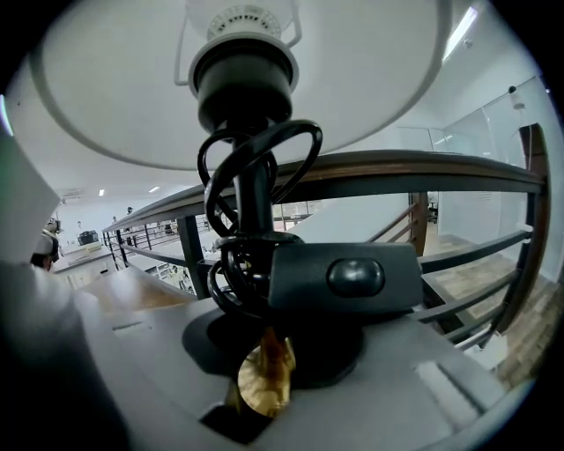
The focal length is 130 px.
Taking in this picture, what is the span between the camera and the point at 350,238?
5.127 feet

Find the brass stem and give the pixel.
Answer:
(263, 365)

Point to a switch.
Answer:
[339, 277]

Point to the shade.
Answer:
(115, 96)

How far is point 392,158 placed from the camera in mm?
169

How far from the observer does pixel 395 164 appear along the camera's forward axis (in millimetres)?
167
